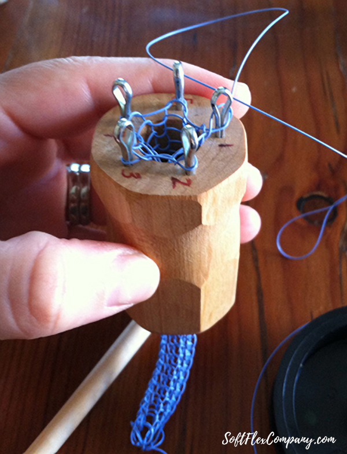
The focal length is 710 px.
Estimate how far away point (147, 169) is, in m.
0.211
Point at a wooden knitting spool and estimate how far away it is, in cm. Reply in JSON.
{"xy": [177, 217], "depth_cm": 20.7}
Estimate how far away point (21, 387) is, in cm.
25.8
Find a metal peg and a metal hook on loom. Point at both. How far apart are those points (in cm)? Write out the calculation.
Metal peg: pixel (224, 110), depth ≈ 21.7 cm
Metal hook on loom: pixel (189, 146), depth ≈ 20.2 cm
Gap in the image plane ≈ 1.7 cm
Depth gap = 21.7 - 20.2 = 1.5 cm
Total distance = sqrt(gap in the image plane^2 + depth gap^2) = sqrt(1.7^2 + 1.5^2) = 2.3 cm
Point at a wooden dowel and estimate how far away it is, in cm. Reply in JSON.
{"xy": [90, 390], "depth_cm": 24.6}
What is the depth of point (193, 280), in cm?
23.2
